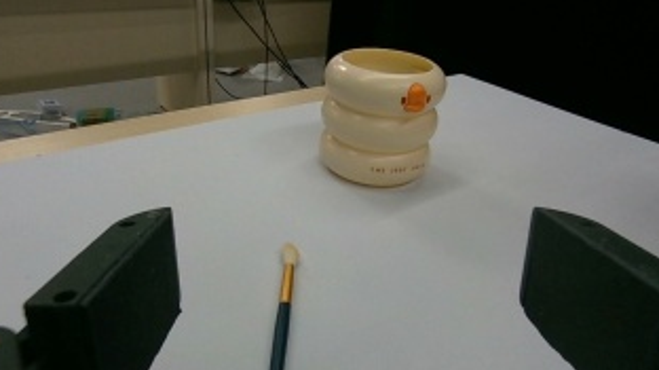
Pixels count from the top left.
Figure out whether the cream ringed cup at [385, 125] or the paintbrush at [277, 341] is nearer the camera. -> The paintbrush
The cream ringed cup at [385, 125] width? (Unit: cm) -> About 9.9 cm
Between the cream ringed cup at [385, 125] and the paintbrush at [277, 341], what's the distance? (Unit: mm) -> About 200 mm
